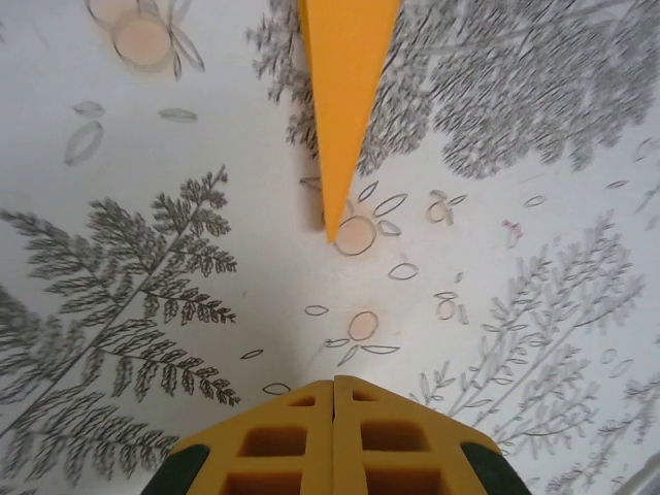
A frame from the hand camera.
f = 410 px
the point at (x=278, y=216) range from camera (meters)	0.092
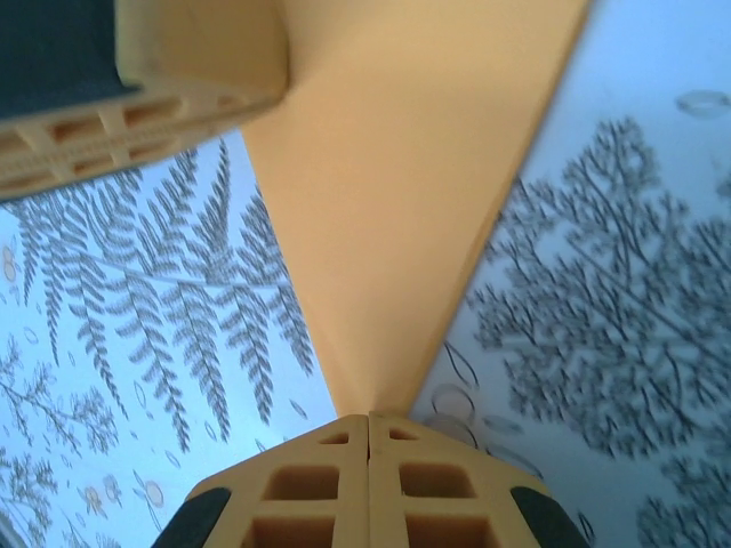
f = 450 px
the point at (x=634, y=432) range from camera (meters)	0.070
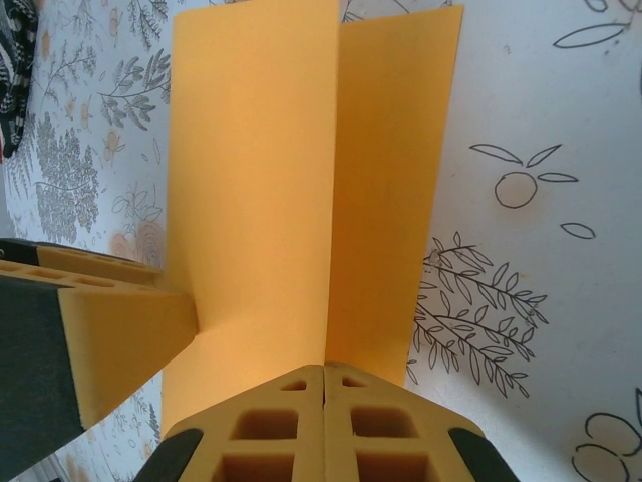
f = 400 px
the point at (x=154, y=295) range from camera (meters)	0.115
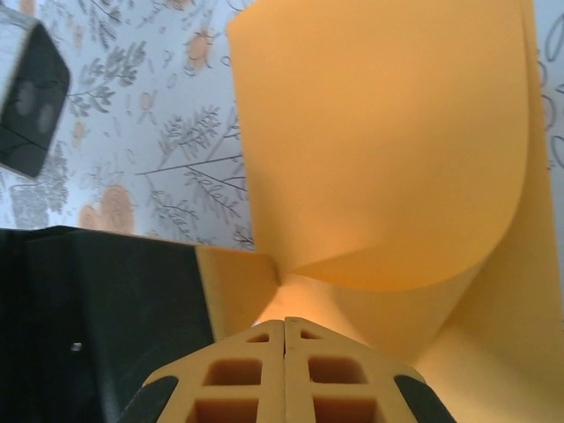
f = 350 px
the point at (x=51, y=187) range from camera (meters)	0.285
